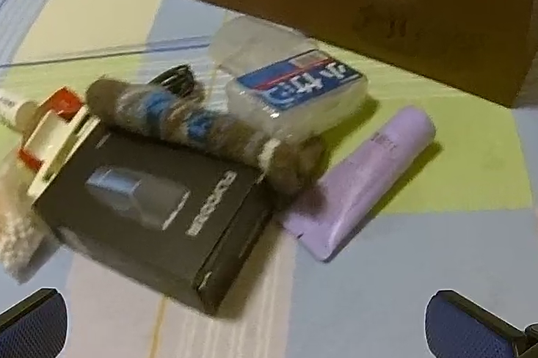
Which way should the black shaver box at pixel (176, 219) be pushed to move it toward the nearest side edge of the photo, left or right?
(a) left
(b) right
a

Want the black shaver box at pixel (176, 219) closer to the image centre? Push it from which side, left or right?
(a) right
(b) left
b

